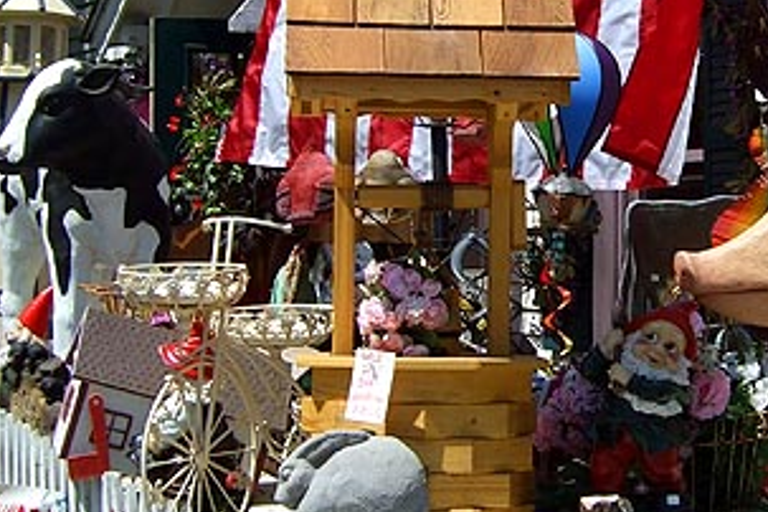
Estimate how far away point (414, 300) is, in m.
5.824
